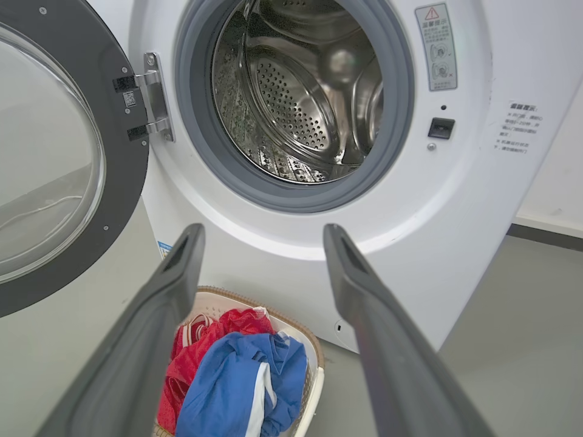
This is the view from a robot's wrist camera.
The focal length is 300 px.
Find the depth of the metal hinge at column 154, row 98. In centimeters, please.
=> Roughly 45.5cm.
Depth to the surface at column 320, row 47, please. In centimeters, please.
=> Roughly 69.2cm.
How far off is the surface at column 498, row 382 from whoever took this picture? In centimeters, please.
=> Roughly 61.2cm.
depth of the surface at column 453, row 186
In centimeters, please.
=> Roughly 36.5cm.
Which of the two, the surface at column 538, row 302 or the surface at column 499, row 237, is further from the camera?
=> The surface at column 538, row 302.
